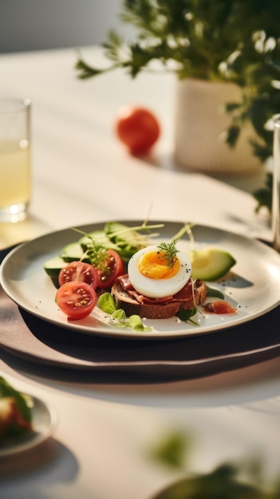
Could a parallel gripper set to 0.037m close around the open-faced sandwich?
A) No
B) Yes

A)

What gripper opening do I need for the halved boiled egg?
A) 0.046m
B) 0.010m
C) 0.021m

A)

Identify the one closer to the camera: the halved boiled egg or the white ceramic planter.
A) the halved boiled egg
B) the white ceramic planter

A)

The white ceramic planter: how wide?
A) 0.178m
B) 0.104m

B)

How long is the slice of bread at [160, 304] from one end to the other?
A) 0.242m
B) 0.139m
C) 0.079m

C)

